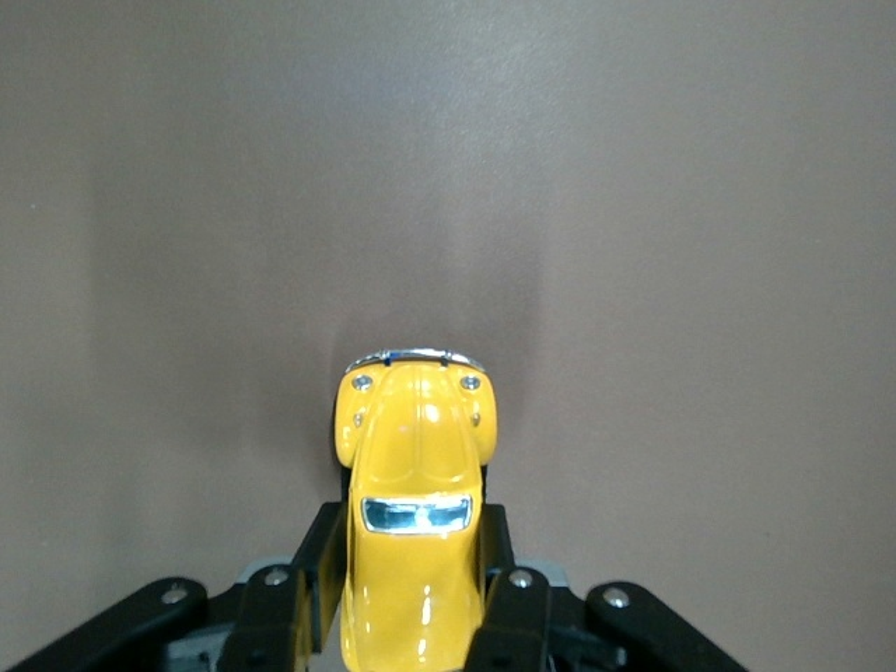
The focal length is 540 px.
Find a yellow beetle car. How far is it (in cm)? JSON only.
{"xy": [415, 416], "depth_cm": 14.6}
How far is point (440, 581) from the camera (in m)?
0.143
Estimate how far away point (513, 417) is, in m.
0.178
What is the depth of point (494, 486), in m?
0.179
